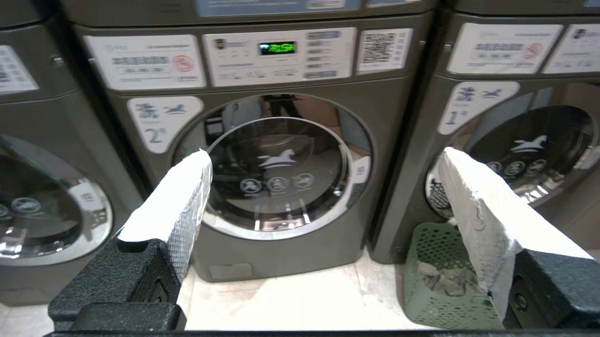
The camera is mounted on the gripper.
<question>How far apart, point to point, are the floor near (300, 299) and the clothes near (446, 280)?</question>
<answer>around 0.557m</answer>
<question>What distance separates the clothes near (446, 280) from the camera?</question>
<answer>around 1.141m</answer>
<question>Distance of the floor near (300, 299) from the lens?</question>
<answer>around 1.186m</answer>
